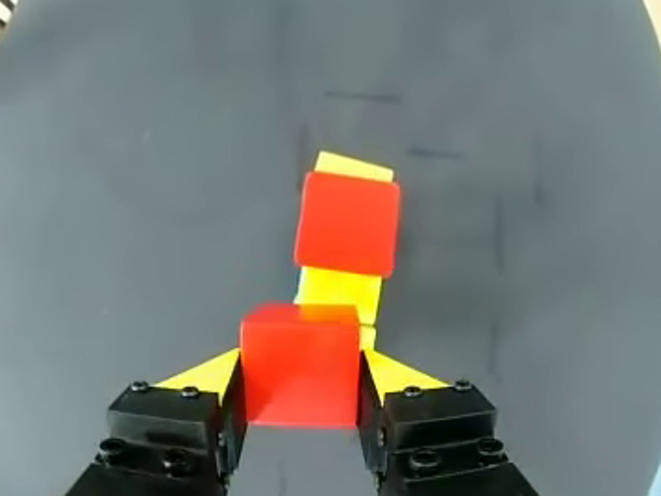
Operator: Do you know how wide the placed red cube @ [349, 223] is? I need it in cm.
Robot: 3.0 centimetres
